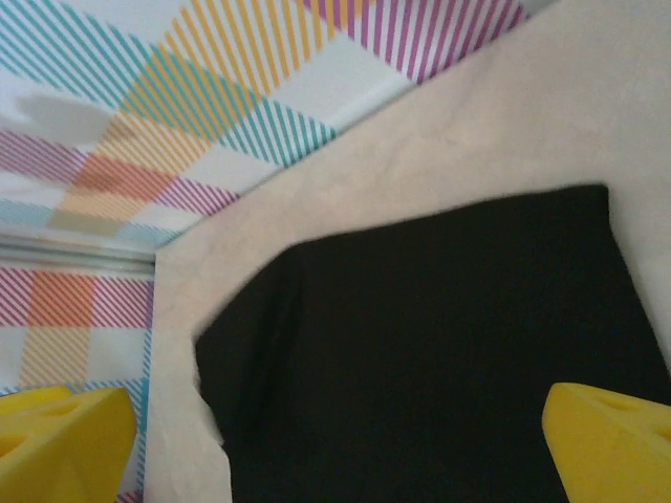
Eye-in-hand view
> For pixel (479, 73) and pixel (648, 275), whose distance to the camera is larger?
pixel (479, 73)
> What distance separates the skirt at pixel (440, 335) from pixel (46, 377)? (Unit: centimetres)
63.0 cm
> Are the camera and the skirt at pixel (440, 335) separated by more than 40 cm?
nope
